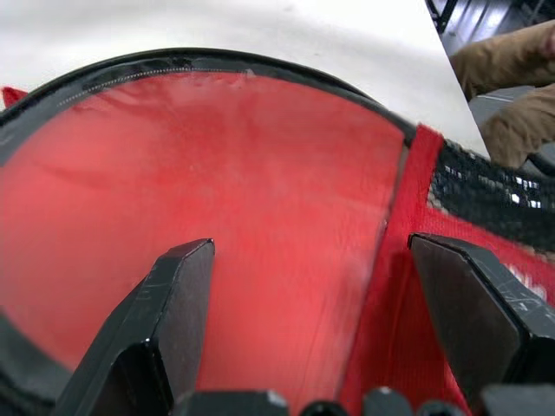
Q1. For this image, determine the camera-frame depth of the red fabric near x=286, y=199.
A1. It's about 126 millimeters away.

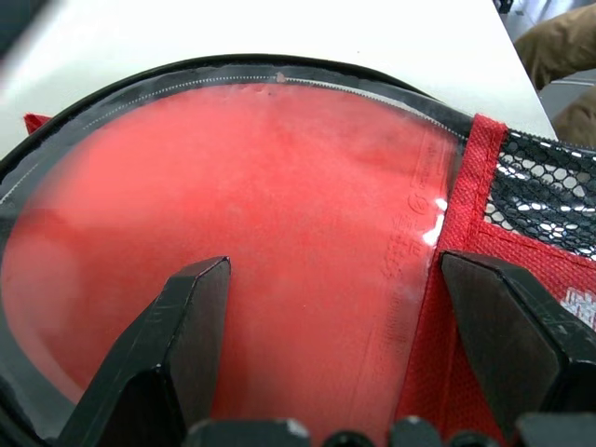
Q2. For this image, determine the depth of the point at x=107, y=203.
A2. It's about 122 millimeters away.

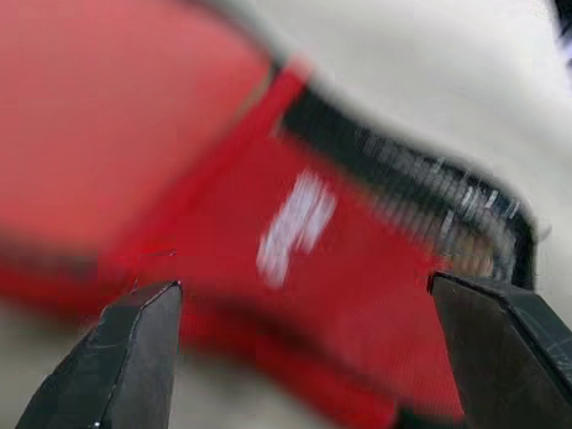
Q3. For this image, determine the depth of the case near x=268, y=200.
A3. It's about 174 millimeters away.

